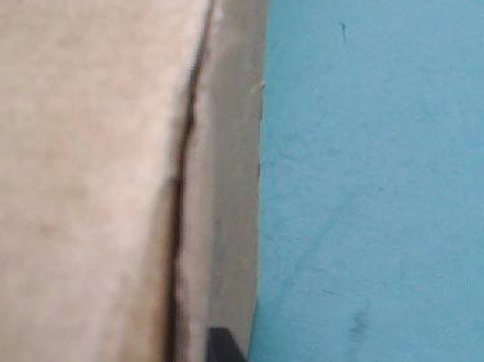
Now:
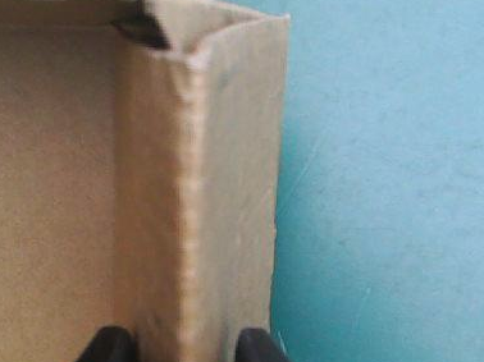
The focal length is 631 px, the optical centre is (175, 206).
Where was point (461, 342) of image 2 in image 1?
[269, 277]
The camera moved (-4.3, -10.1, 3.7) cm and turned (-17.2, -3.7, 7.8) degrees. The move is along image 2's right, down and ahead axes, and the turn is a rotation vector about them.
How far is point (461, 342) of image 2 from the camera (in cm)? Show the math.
In image 1: (269, 277)
Lens distortion: small
Corrected for the turn = (269, 277) rotated by (17.2, 3.7, -7.8) degrees = (309, 69)
Shift in y = 69 - 342 = -273 px
Pixels from centre = 69 - 206 = -137 px
Depth = (focal length · move down - pixels from centre · move ahead) / shift = (631 · (-10.1) - (-137) · 3.7) / (-273) = (-6373.1 - (-506.9)) / (-273) = -5866.2 / (-273) = 21.5 cm
